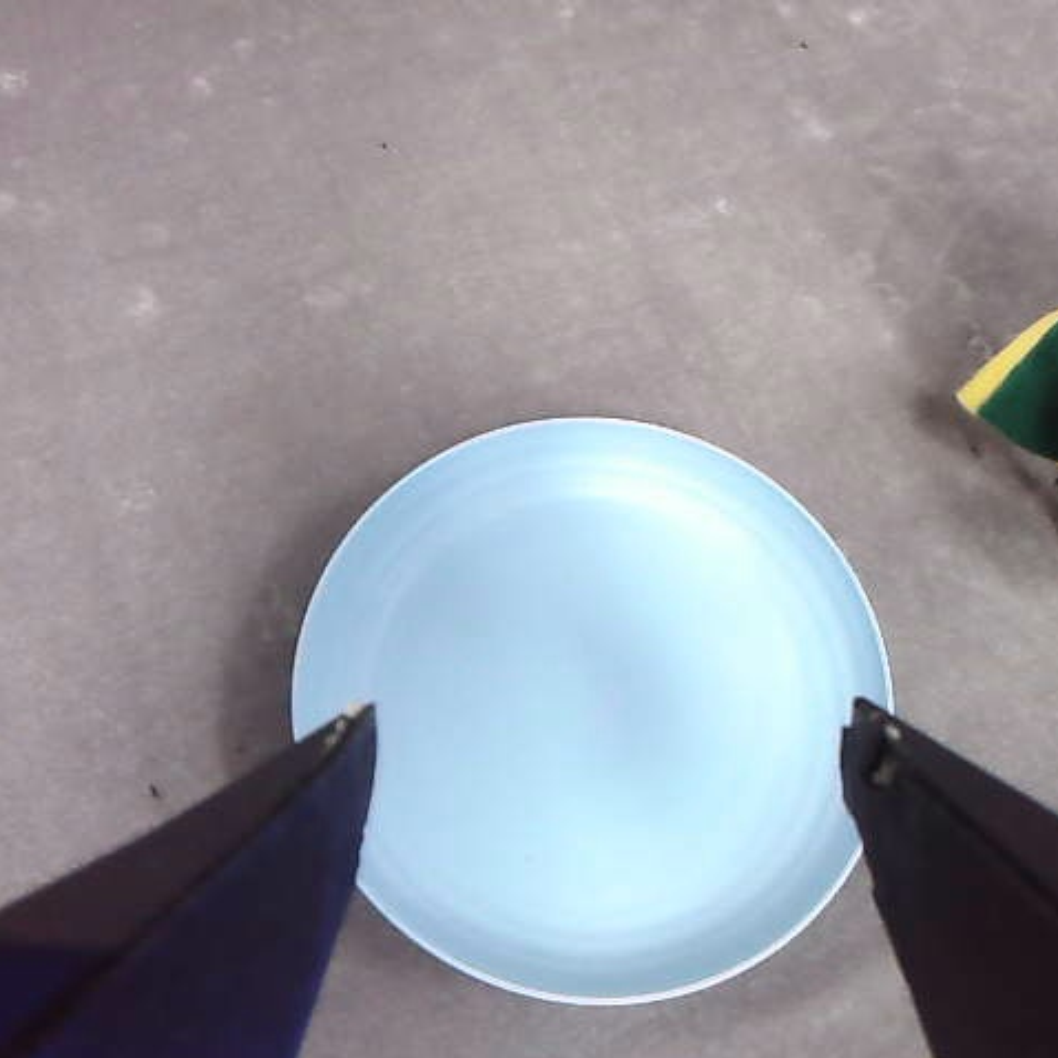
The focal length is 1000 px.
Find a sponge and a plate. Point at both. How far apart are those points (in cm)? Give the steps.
Sponge: pixel (1050, 388), depth ≈ 38.1 cm
Plate: pixel (612, 647), depth ≈ 36.5 cm
Offset across the image ≈ 19.1 cm
Depth offset = 38.1 − 36.5 = 1.6 cm
Distance = √(offset across the image² + depth offset²) = √(19.1² + 1.6²) = 19.2 cm
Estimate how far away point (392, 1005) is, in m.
0.312
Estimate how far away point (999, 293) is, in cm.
46.8
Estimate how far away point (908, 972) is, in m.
0.112
